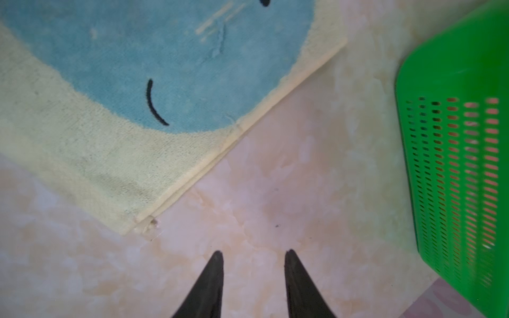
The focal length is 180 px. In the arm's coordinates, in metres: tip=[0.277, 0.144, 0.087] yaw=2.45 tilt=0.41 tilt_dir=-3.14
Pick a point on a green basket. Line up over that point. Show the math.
Green basket: at (453, 76)
Spot straight below the gripper: (225, 200)
Offset right in the picture ≈ 0.167 m
Offset up in the picture ≈ 0.099 m
Picture right, in the arm's axes = (cos(yaw), sin(yaw)) = (cos(2.45), sin(2.45)) = (-0.770, 0.638)
Picture up, in the arm's axes = (-sin(yaw), cos(yaw)) = (-0.638, -0.770)
Move = offset right · picture right + offset up · picture up = 0.167 · (-0.770, 0.638) + 0.099 · (-0.638, -0.770) = (-0.192, 0.030) m
New position = tip + move = (0.277, 0.144) + (-0.192, 0.030) = (0.085, 0.174) m
Distance to move = √((-0.192)² + 0.030²) = 0.194 m
Lined up before moving (within 0.02 m)? 0.194 ≥ 0.02, so no
